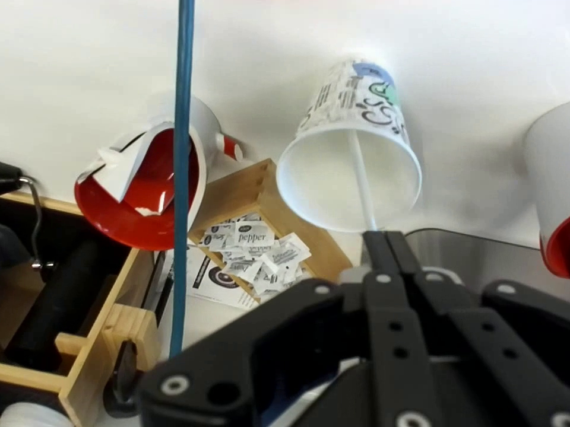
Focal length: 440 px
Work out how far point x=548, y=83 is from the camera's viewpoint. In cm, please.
31.6 cm
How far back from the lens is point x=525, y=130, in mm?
346 mm
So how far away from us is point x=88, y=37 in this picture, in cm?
35.1 cm
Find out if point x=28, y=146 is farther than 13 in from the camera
yep
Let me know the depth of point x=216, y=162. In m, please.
0.413 m
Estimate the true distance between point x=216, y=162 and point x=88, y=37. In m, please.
0.143 m
